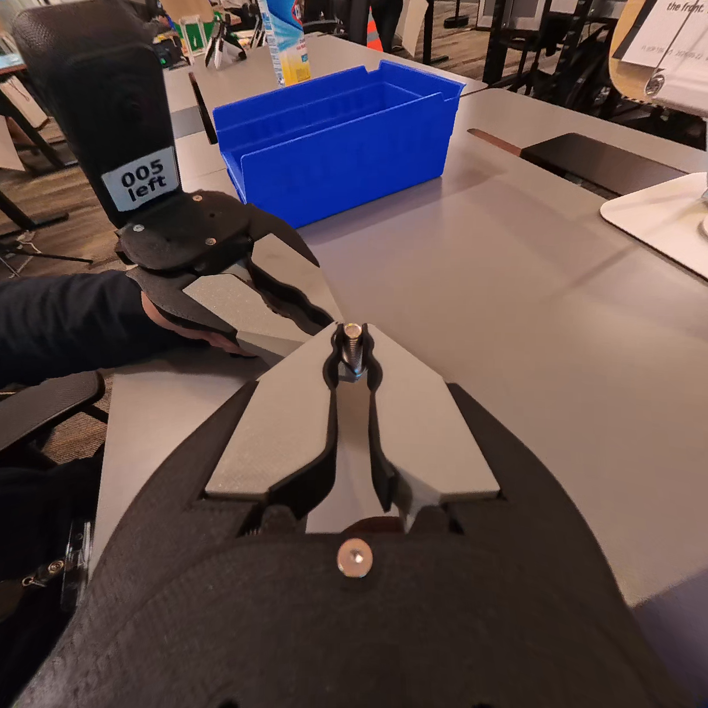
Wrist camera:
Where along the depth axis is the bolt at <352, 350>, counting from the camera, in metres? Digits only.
0.141
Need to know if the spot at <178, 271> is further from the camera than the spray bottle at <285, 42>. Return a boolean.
False
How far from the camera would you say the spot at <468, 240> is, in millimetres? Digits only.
343
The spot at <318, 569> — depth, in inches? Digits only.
1.9
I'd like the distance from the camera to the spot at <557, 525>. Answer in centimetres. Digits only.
5.8
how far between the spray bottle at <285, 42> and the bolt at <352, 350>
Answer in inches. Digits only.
34.6
